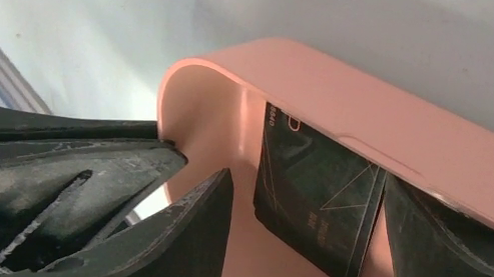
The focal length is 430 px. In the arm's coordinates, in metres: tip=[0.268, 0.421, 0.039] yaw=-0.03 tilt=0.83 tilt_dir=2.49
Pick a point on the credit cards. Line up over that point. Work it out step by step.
Credit cards: pixel (320, 201)
Spot straight below the gripper: (336, 162)
Error right in the image ≈ -0.006 m
Error up in the image ≈ -0.019 m
Image right, in the arm's axes = (cos(yaw), sin(yaw)) = (cos(-0.03), sin(-0.03)) = (1.000, -0.030)
Image up, in the arm's axes = (-sin(yaw), cos(yaw)) = (0.030, 1.000)
Move = error right × image right + error up × image up = -0.006 × (1.000, -0.030) + (-0.019) × (0.030, 1.000) = (-0.007, -0.019) m
Target = tip + move = (0.268, 0.421) + (-0.007, -0.019) = (0.261, 0.402) m
Length of the move = √((-0.007)² + (-0.019)²) = 0.02025 m
Already lined up (within 0.02 m)? 0.02025 ≥ 0.02, so no
